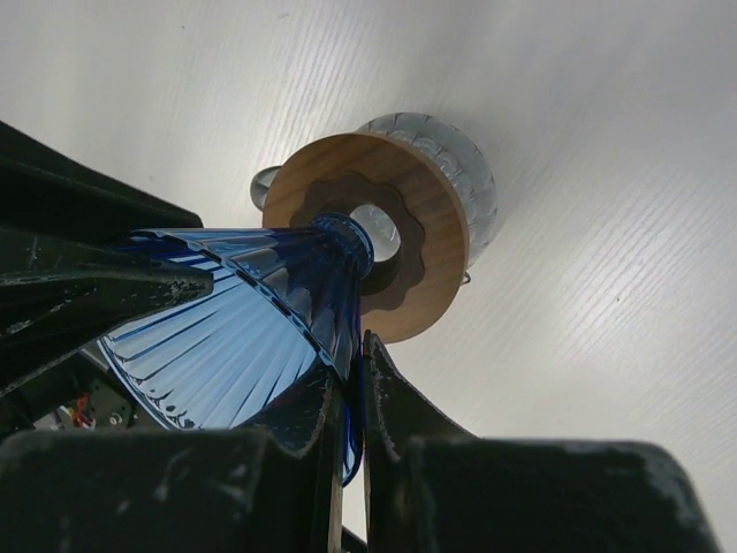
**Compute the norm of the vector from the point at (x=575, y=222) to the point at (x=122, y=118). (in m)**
0.352 m.

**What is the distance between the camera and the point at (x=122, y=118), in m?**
0.364 m.

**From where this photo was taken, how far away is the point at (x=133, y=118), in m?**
0.360 m.

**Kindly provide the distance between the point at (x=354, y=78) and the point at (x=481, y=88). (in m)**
0.080 m.

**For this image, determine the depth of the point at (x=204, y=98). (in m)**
0.329 m.

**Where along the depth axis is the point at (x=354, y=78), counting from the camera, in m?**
0.283 m.

